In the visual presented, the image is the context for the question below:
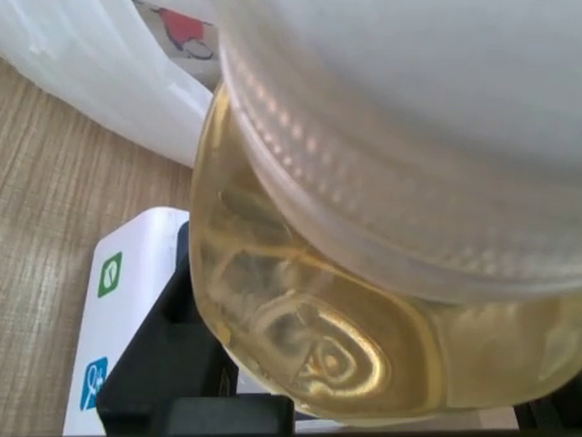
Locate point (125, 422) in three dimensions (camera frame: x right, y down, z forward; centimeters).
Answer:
(-2.7, 3.4, 7.2)

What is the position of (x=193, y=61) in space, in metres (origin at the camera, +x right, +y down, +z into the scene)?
(-0.070, -0.114, 0.308)

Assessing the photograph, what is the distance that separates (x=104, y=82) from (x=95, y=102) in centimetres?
1.8

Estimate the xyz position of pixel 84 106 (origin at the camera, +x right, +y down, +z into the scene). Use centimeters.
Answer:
(-10.9, -6.0, 23.1)

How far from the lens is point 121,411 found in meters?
0.07

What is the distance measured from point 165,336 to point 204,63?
0.880ft

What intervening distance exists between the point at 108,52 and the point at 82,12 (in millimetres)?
18

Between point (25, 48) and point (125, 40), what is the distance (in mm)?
57

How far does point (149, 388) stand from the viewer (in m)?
0.07

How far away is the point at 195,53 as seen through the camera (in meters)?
0.31

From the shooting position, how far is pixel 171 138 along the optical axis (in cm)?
23.0

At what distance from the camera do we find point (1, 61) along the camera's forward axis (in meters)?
0.22

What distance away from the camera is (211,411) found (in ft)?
0.22

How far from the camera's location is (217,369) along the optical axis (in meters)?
0.08

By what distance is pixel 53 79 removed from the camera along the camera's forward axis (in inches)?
8.61

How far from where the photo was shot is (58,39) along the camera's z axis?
7.78 inches
